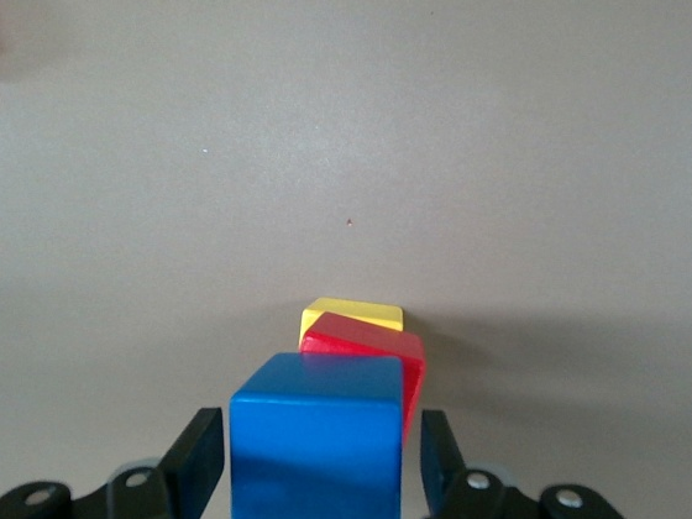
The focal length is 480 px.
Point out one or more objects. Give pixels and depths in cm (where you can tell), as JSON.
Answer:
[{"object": "yellow block", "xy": [357, 308]}, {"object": "blue block", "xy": [318, 462], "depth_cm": 13.2}, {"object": "red block", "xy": [367, 346], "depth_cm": 17.9}]

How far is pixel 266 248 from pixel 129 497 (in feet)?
0.608

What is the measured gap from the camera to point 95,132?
0.292 m

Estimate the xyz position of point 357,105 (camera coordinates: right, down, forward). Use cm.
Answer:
(0.7, -8.8, 27.3)

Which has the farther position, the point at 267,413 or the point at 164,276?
the point at 164,276

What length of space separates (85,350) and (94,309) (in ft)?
0.088

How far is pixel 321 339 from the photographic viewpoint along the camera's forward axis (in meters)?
0.181

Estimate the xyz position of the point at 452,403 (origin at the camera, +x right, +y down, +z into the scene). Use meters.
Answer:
(0.062, 0.084, 0.276)

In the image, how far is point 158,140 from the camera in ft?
0.944

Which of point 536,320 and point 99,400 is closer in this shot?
point 536,320

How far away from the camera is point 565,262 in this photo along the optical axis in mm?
264

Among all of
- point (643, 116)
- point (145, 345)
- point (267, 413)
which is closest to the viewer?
point (267, 413)

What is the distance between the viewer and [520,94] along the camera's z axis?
26.2 cm

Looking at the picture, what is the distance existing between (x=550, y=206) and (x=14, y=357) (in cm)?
34.1

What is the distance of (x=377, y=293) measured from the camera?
0.909 feet

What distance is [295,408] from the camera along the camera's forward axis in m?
0.133

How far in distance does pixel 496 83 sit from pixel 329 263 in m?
0.138

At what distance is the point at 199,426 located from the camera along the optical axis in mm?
141
